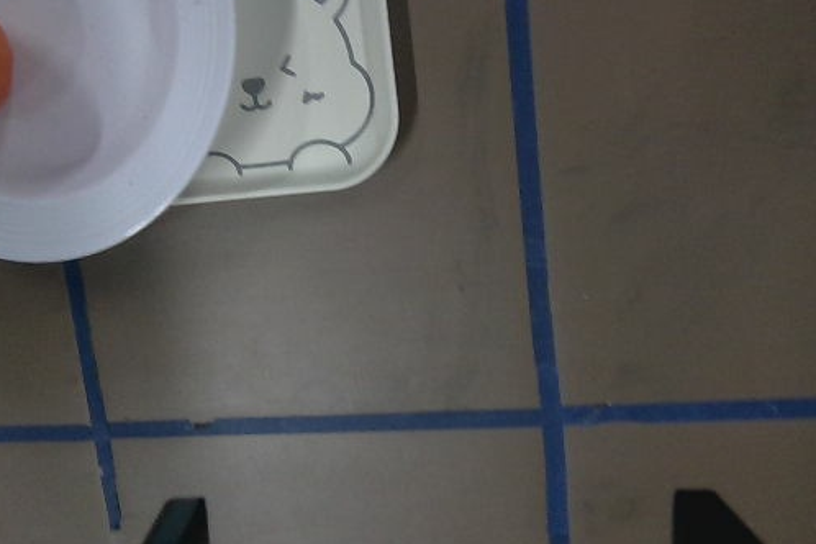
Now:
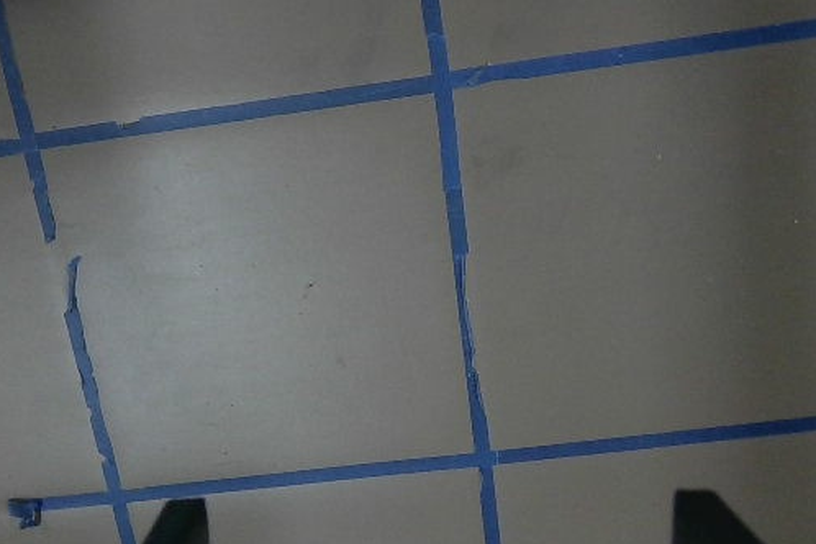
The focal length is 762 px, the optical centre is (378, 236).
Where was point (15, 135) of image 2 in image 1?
[87, 422]
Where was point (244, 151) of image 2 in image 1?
[324, 465]
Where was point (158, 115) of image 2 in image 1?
[233, 418]
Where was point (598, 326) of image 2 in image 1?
out of view
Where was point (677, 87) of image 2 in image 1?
out of view
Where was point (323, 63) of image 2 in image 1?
[416, 383]
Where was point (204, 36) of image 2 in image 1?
[287, 344]
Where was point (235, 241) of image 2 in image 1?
out of view
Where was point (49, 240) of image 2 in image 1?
[115, 529]
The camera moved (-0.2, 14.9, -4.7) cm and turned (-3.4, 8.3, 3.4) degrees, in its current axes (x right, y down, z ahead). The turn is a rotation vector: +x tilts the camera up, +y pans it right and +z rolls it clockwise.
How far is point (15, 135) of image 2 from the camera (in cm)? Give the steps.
Same point in image 1: (87, 422)
Lens distortion: small
Without the rotation = (87, 422) rotated by (3.4, -8.3, -3.4) degrees = (-31, 407)
Disparity in y = 407 - 135 = 272 px
Pixels from centre = 407 - 236 = 171 px
Depth = (focal length * move down - pixels from centre * move ahead) / disparity = (762 * 14.9 - 171 * (-4.7)) / 272 = (11353.8 - (-803.7)) / 272 = 12157.5 / 272 = 44.7 cm
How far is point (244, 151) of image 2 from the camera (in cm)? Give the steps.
Same point in image 1: (324, 465)
Lens distortion: small
Without the rotation = (324, 465) rotated by (3.4, -8.3, -3.4) degrees = (225, 427)
Disparity in y = 427 - 151 = 276 px
Pixels from centre = 427 - 236 = 191 px
Depth = (focal length * move down - pixels from centre * move ahead) / disparity = (762 * 14.9 - 191 * (-4.7)) / 276 = (11353.8 - (-897.7)) / 276 = 12251.5 / 276 = 44.4 cm
